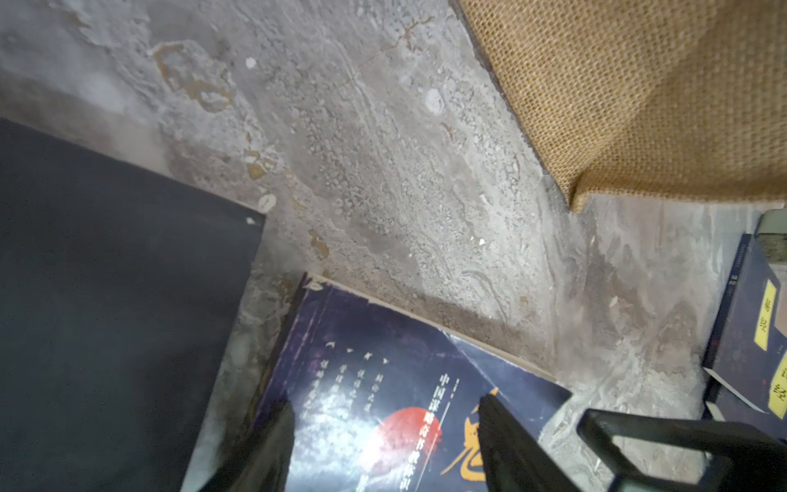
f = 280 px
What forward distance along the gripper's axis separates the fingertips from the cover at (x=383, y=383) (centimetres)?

1.1 centimetres.

